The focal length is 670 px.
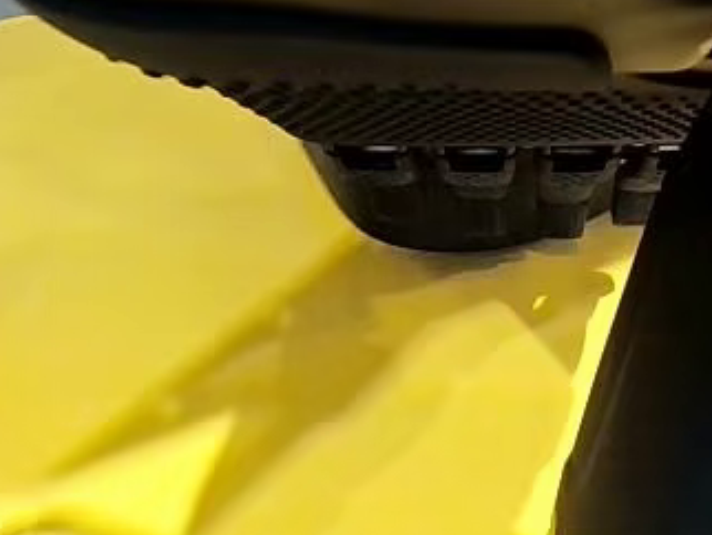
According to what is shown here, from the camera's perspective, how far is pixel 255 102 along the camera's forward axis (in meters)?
0.084

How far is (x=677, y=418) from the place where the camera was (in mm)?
57

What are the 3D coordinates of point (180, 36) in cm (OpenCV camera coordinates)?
(-1.5, -2.1, 6.9)

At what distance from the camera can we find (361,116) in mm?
86

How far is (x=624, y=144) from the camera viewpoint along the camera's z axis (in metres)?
0.081

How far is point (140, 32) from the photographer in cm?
6.8

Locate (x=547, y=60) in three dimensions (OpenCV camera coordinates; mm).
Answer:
(18, -20, 63)

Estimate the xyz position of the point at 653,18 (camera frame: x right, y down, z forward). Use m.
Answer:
(0.025, -0.022, 0.054)

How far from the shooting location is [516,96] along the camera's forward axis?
0.072m

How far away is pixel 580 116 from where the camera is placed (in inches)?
2.89

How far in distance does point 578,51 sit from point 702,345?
30mm

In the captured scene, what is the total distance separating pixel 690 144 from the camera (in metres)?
0.059

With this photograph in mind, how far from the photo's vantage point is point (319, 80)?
75mm
